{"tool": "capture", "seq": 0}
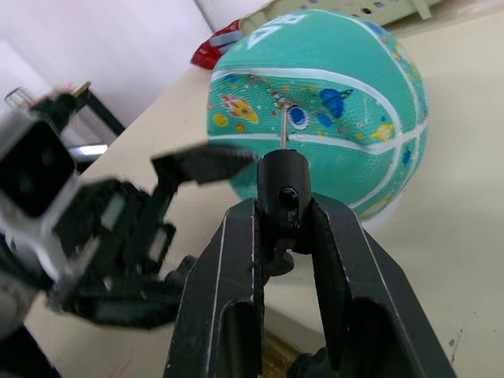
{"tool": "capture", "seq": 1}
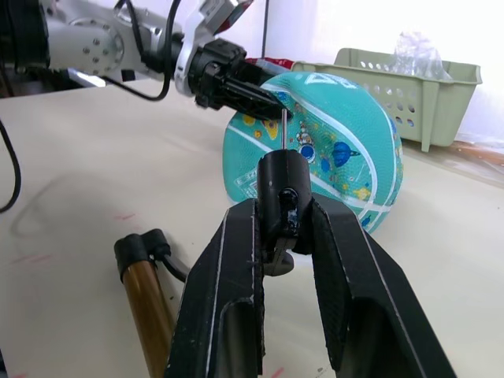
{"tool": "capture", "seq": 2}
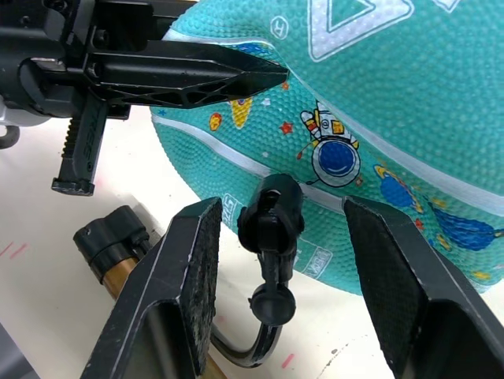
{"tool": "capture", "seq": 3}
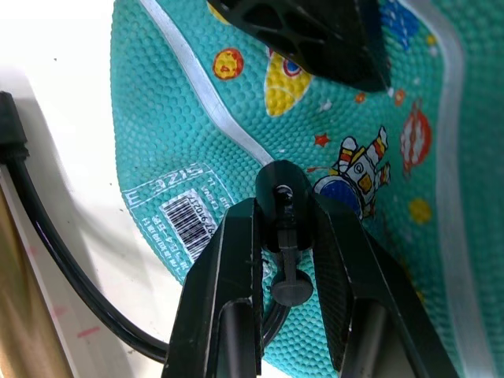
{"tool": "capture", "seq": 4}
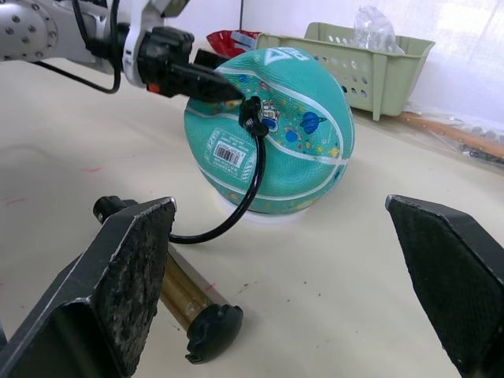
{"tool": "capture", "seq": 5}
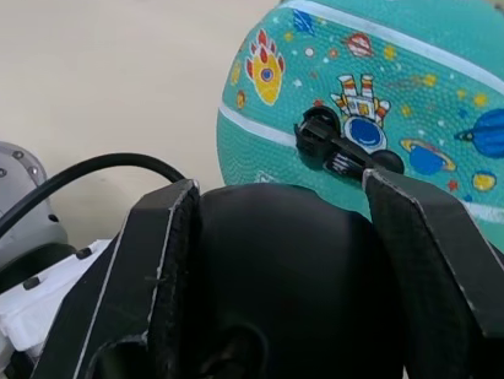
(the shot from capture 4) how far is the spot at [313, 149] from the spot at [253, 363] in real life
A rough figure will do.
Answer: It comes to 17 centimeters.
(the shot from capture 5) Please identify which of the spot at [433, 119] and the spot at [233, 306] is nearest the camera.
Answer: The spot at [233, 306], I think.
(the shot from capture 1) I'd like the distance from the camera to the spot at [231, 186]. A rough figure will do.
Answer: Its depth is about 31 centimeters.
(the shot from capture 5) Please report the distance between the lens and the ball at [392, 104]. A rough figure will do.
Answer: Roughly 21 centimeters from the viewpoint.
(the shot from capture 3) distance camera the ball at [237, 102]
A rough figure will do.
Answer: Its depth is about 10 centimeters.
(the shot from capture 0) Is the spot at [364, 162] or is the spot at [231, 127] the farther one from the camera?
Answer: Probably the spot at [231, 127].
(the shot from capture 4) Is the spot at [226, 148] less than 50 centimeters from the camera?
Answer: yep
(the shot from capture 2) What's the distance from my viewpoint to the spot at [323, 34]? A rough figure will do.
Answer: It's roughly 9 centimeters from the lens.
